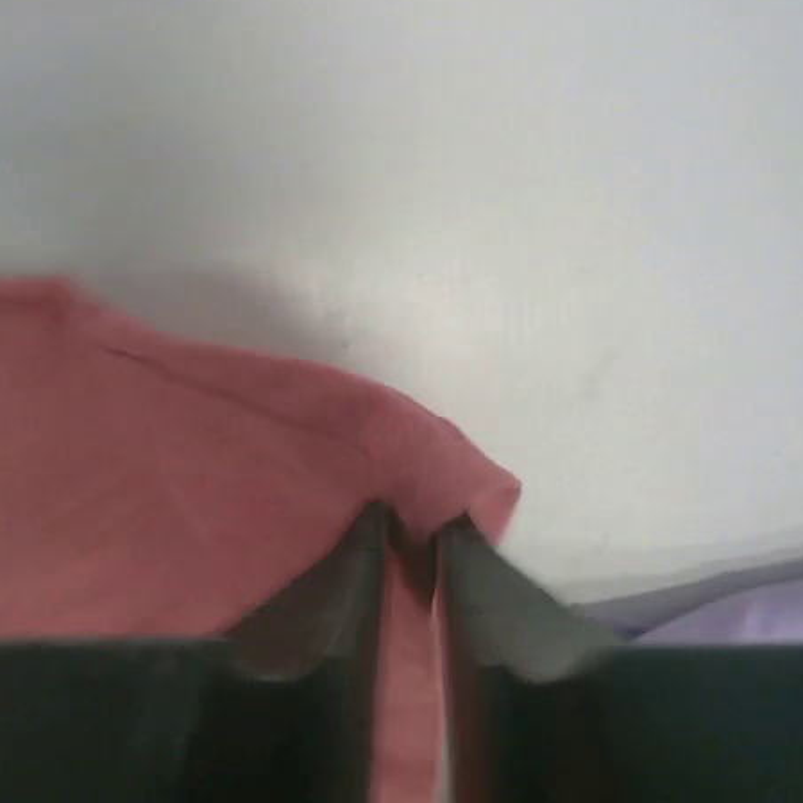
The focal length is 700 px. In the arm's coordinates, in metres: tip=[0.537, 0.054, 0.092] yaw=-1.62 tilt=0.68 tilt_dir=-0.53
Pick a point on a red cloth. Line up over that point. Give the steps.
Red cloth: pixel (61, 469)
Where the gripper would land: (365, 459)
Offset right in the picture ≈ -0.074 m
Offset up in the picture ≈ -0.002 m
Picture right, in the arm's axes = (cos(yaw), sin(yaw)) = (cos(-1.62), sin(-1.62)) = (-0.049, -0.999)
Picture up, in the arm's axes = (-sin(yaw), cos(yaw)) = (0.999, -0.049)
Move = offset right × picture right + offset up × picture up = -0.074 × (-0.049, -0.999) + (-0.002) × (0.999, -0.049) = (0.002, 0.074) m
Goal = tip + move = (0.537, 0.054) + (0.002, 0.074) = (0.539, 0.128) m
Distance to move = √(0.002² + 0.074²) = 0.074 m
Lined up to begin with (within 0.02 m)? 0.074 ≥ 0.02, so no
